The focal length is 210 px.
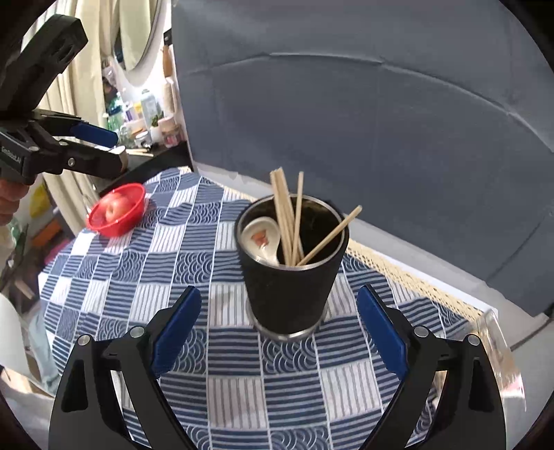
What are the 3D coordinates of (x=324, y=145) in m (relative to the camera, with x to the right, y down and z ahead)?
(0.091, -0.158, 0.372)

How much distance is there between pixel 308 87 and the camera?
31.2cm

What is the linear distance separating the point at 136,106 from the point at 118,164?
835 mm

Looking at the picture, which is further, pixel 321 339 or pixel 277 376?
pixel 321 339

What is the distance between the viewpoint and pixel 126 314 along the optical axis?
27.8 cm

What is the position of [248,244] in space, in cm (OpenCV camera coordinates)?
(-2.7, 1.4, 20.4)

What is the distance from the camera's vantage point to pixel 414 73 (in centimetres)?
19.3

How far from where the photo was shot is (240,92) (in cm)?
40.1

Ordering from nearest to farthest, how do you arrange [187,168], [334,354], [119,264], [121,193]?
[334,354]
[119,264]
[121,193]
[187,168]

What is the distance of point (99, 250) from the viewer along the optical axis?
1.241 feet

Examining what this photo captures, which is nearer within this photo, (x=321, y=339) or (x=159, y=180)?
(x=321, y=339)

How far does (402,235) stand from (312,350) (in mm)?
281

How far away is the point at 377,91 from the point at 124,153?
2.231ft

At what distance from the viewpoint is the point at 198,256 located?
14.72 inches

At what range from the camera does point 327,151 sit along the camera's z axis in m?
0.374

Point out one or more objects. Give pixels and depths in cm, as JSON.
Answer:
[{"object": "red bowl", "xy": [118, 209], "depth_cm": 38.0}, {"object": "white ceramic spoon", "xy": [261, 239], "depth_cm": 22.4}, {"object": "black metal-lined cup", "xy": [289, 273], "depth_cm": 16.2}]

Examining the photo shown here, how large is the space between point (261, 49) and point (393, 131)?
292 millimetres

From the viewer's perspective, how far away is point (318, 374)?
0.226 metres
